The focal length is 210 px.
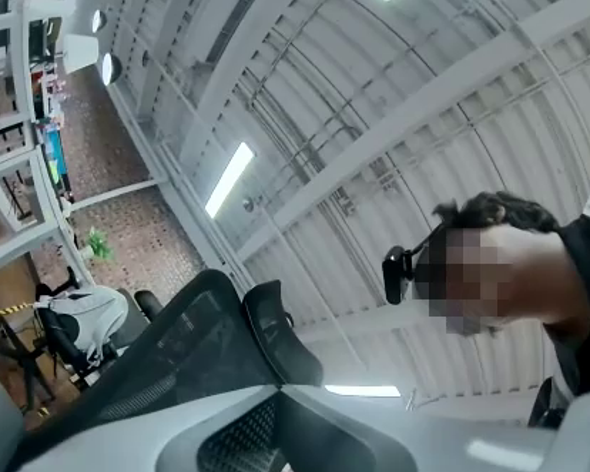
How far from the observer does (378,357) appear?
2.50 meters

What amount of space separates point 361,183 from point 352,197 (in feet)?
0.54

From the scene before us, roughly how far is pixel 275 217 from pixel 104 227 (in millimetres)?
2432

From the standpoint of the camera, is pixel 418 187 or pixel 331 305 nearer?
pixel 418 187

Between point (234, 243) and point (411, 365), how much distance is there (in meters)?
3.12

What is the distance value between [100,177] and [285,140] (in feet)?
9.68

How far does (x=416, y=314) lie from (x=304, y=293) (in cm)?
150.5

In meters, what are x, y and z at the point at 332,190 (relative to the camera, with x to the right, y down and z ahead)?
(0.356, -0.433, 2.047)

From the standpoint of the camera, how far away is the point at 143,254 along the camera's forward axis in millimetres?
2560

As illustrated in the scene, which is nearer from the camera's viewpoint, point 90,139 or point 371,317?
point 371,317

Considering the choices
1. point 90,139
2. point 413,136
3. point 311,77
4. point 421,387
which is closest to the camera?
point 413,136

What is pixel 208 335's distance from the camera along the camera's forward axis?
1.133ft

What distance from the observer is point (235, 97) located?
8.095 feet

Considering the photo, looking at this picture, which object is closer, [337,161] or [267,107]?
[337,161]

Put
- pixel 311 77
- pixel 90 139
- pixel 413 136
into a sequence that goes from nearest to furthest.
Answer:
1. pixel 413 136
2. pixel 311 77
3. pixel 90 139

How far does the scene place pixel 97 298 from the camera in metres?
0.84

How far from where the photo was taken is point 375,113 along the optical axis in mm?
1764

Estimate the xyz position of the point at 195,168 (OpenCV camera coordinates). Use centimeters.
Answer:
(-159.5, -115.0, 332.2)

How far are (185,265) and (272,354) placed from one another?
2862mm

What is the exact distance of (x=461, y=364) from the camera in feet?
6.11

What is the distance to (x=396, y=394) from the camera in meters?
1.77

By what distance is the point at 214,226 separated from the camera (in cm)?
301.2

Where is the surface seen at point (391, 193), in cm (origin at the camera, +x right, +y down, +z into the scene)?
(87.3, -40.4, 192.2)
